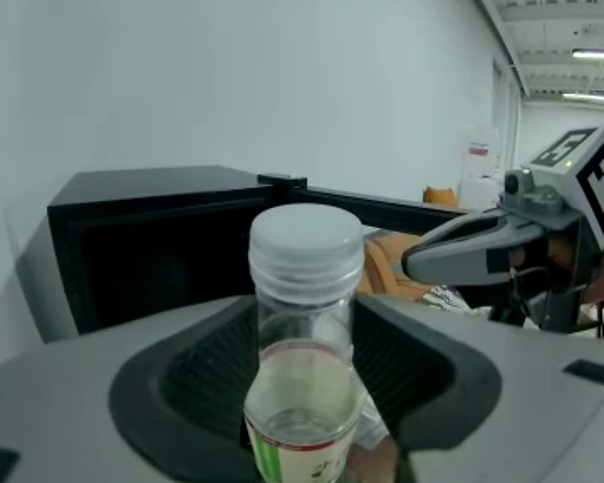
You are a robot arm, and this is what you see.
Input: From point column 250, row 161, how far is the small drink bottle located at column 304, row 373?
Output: 70.6 centimetres.
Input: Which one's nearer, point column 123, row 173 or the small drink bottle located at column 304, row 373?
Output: The small drink bottle located at column 304, row 373.
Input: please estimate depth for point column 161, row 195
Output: 32.0 centimetres.
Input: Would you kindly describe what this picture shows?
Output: A gripper holds a clear bottle with a pale cap in front of an open black cabinet by a white wall, with another robotic gripper on the right.
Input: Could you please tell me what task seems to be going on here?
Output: A robot gripper seems to be holding a clear bottle, perhaps to move it into or out of the open black cabinet.
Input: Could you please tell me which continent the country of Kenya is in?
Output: Kenya is in Africa.
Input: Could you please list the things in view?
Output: Bottle, gripper jaws, black cabinet, second robotic gripper, white wall, ceiling lights
